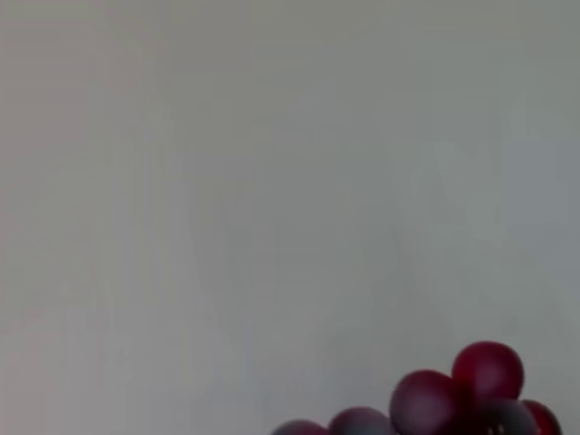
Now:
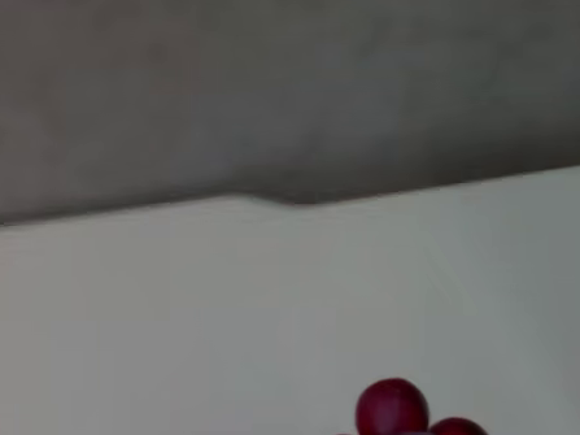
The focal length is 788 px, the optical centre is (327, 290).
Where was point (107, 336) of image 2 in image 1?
[120, 25]
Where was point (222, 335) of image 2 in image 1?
[268, 16]
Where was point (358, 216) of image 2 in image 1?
out of view
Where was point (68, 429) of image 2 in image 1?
[81, 142]
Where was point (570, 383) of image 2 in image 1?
out of view
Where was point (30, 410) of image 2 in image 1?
[34, 121]
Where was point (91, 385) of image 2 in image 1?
[105, 87]
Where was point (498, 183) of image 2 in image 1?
out of view
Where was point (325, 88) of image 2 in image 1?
out of view
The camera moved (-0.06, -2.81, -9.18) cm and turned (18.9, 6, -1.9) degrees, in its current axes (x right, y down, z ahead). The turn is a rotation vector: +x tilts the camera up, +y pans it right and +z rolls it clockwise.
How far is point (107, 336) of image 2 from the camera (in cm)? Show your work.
Same point in image 1: (120, 25)
Lens distortion: small
With the camera's turn undone = (120, 25) rotated by (-18.9, -6, 1.9) degrees = (47, 283)
Disparity in x = 47 - 107 = -60 px
Pixels from centre = 47 - 327 = -280 px
Depth = (focal length * move right - pixels from centre * move ahead) / disparity = (788 * (-0.06) - (-280) * (-9.18)) / (-60) = (-47.28 - 2570.4) / (-60) = -2617.68 / (-60) = 43.6 cm
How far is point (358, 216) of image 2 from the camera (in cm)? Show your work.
Same point in image 1: out of view, so can't triangulate
Depth by eye ≈ 52.2 cm
